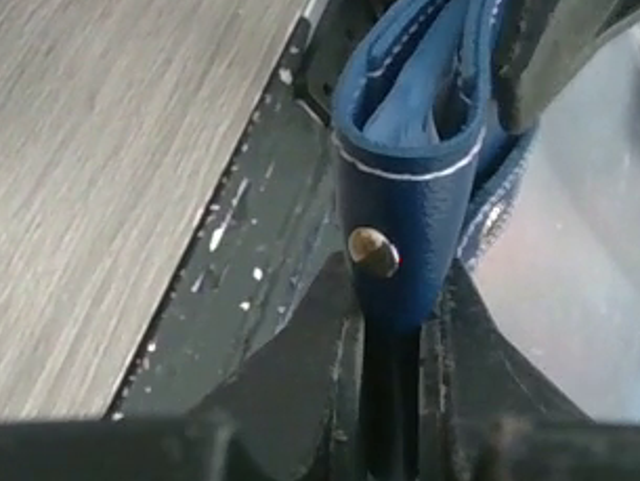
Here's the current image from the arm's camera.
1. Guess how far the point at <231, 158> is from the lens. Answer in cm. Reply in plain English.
About 42.6 cm from the camera.
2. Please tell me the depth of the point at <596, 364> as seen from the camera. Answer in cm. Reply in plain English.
Close to 67.4 cm.
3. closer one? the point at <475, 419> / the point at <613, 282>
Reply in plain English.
Should be the point at <475, 419>.
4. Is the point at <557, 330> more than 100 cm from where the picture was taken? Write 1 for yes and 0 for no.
0
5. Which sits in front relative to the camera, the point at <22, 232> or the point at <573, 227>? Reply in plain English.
Should be the point at <22, 232>.
